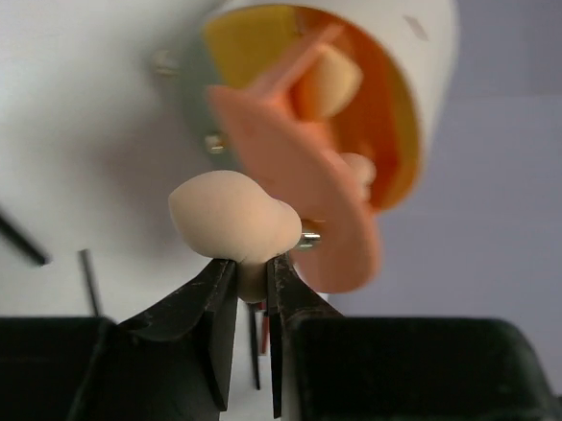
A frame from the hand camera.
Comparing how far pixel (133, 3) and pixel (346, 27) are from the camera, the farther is pixel (133, 3).
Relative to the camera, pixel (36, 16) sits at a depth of 10.9 in.
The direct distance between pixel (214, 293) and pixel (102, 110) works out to 11.7 in.
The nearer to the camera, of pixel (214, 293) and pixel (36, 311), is pixel (214, 293).
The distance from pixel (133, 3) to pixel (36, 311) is 11.3 in.
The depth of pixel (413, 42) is 11.0 in.
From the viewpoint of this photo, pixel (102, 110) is 13.0 in away.
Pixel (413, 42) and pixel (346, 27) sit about 2.2 in from each other.
